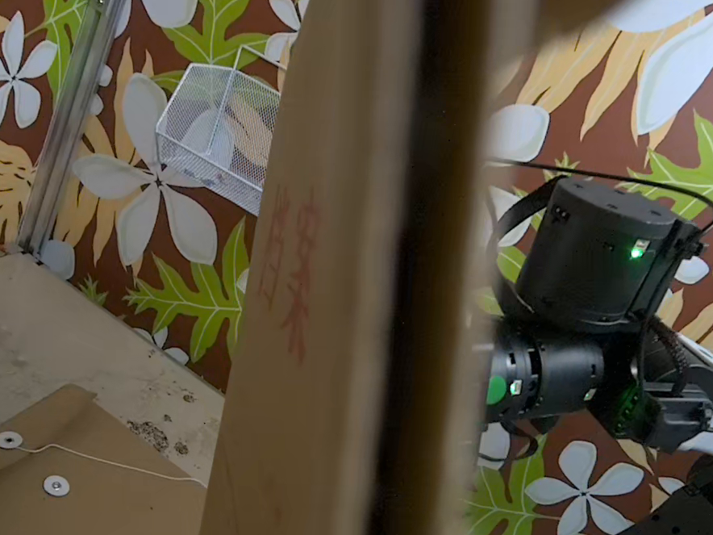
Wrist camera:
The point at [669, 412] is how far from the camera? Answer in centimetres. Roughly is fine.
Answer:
30 cm
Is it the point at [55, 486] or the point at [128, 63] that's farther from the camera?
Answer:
the point at [128, 63]
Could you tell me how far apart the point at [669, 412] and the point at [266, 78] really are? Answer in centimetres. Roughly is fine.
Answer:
61 cm
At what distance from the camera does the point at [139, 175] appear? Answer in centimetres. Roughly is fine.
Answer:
81 cm
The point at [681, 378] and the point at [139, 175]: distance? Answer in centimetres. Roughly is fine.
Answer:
73 cm
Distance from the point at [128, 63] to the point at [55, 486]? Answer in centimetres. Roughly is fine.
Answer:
55 cm
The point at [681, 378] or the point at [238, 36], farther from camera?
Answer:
the point at [238, 36]
